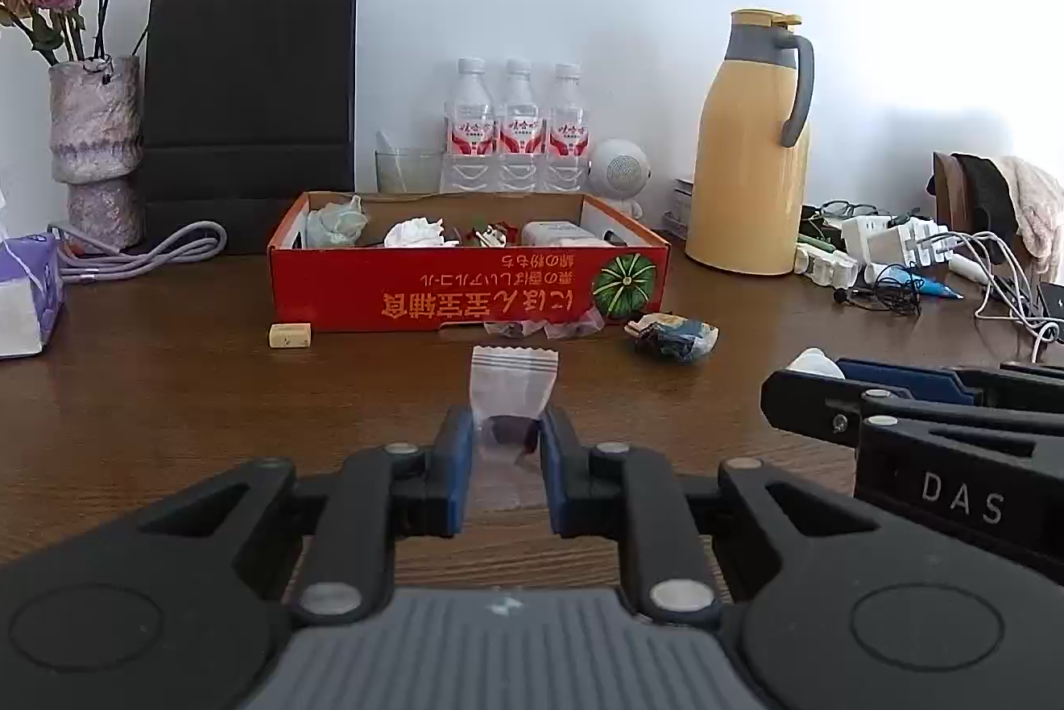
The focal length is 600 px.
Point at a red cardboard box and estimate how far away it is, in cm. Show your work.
Location: (370, 284)
Endpoints: (269, 261), (666, 261)
Size in the image = 666 - 269 = 397 px
True size ≈ 32.0 cm
Distance = focal length · true size / size in the image = 600 · 32.0 / 397 = 48.4 cm
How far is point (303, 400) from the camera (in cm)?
36.1
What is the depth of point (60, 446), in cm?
27.4
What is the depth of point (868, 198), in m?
0.94
